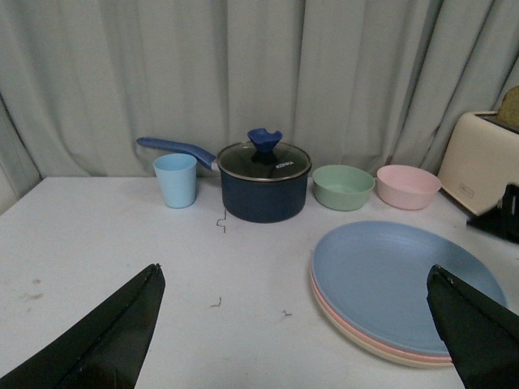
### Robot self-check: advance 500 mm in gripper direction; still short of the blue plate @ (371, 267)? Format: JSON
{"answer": false}

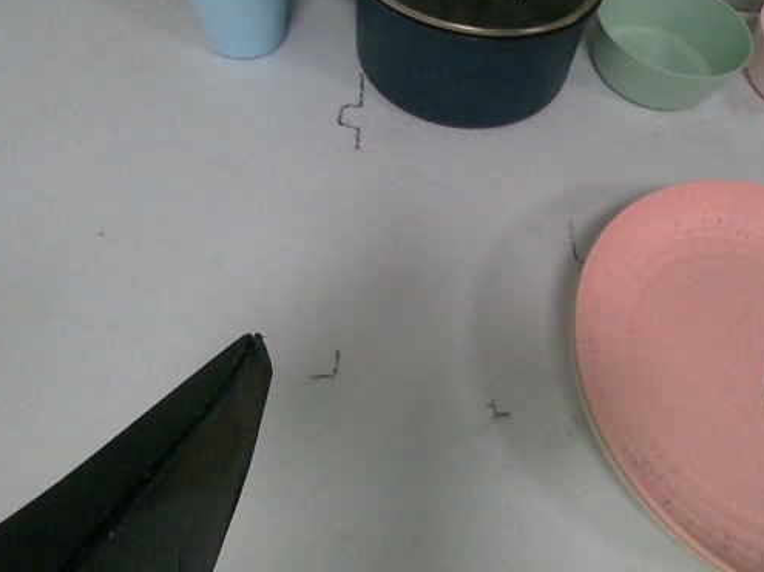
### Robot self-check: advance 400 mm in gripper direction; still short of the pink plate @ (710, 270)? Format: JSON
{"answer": false}

